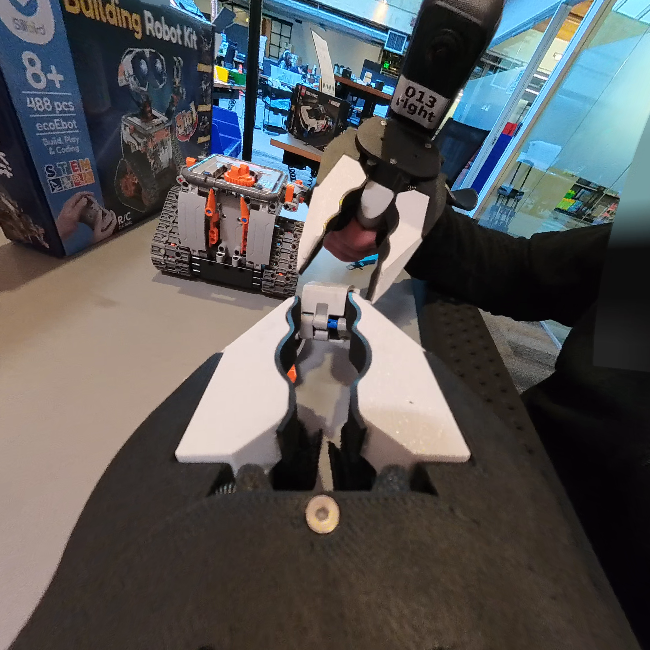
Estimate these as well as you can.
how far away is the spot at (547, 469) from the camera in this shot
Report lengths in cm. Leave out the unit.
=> 22
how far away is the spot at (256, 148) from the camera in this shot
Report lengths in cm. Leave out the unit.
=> 358
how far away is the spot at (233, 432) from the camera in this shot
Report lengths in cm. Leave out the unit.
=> 7
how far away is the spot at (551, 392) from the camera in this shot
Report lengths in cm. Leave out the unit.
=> 30
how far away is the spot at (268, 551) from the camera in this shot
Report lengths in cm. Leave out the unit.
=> 4
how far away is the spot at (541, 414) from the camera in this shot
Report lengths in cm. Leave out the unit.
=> 29
